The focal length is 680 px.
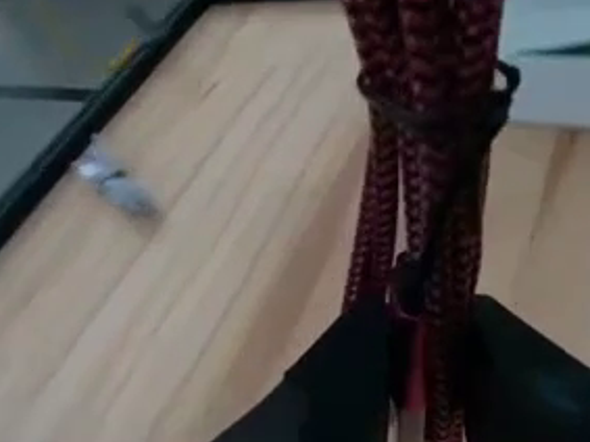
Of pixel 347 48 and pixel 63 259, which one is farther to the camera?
pixel 347 48

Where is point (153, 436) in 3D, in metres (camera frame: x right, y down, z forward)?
(-0.075, 0.115, 0.371)

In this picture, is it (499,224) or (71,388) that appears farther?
(71,388)

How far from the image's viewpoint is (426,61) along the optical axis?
78 millimetres

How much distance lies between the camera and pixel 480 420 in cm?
8.5

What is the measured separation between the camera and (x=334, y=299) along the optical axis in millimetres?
388

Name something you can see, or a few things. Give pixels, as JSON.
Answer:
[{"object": "dark tie", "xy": [432, 109]}]

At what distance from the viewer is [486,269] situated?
1.187ft

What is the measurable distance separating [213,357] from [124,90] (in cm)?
32.3

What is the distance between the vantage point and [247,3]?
2.220 feet

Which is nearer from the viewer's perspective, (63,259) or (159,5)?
(63,259)

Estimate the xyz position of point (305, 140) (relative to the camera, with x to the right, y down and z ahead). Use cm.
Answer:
(0.9, -5.9, 49.6)

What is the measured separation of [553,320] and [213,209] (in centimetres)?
24.9

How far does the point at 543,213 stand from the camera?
1.221 feet

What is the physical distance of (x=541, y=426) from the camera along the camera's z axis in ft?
0.21

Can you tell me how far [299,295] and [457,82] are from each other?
32.6cm

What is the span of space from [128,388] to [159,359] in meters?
0.02

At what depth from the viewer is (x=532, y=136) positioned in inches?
16.34
